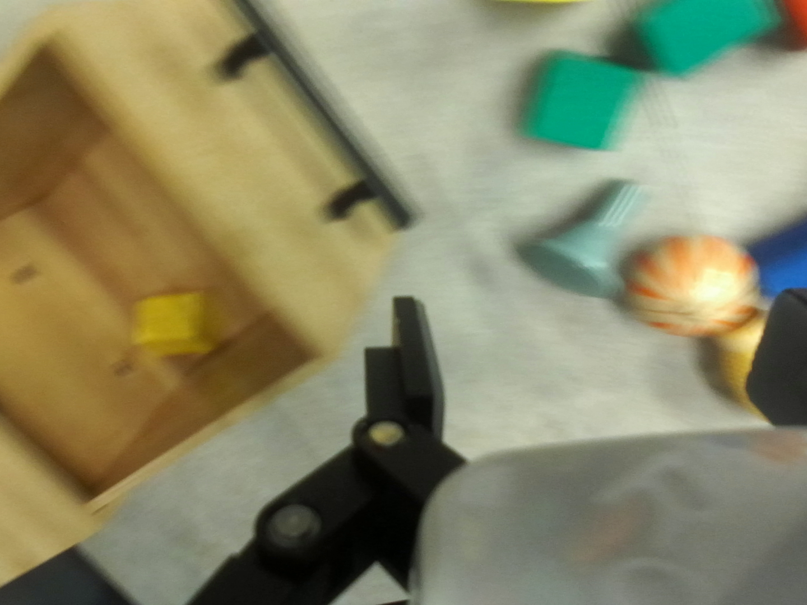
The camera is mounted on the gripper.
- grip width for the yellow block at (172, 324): 53 millimeters
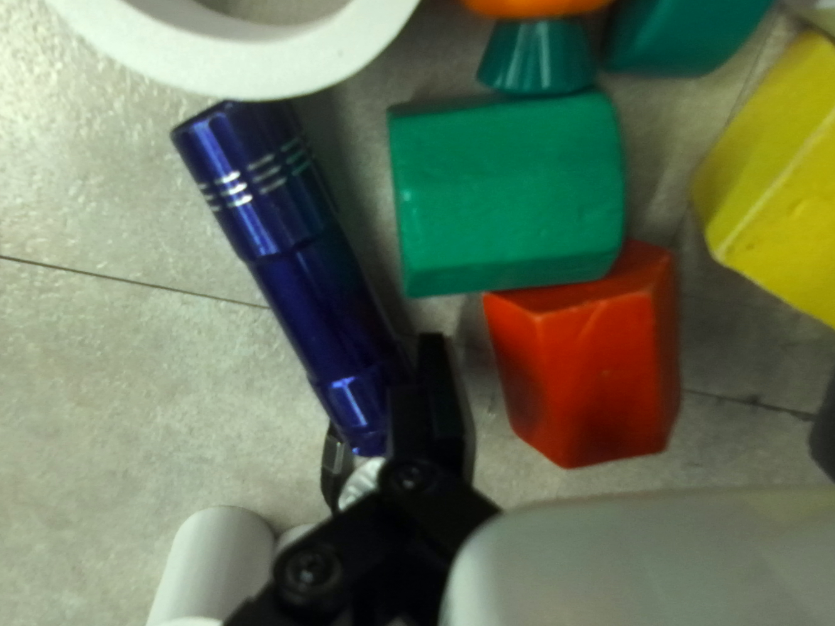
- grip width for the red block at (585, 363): 38 millimeters
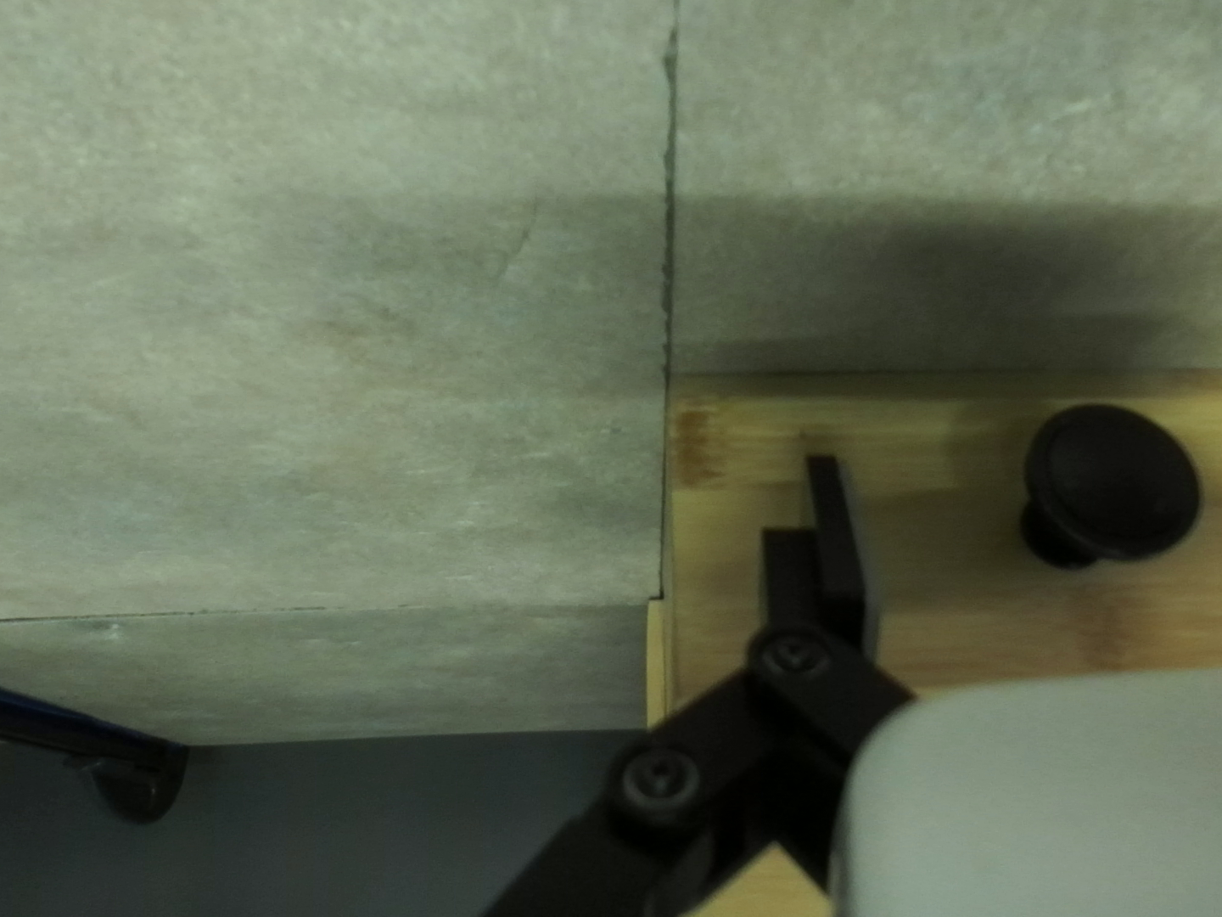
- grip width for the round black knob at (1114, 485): 31 millimeters
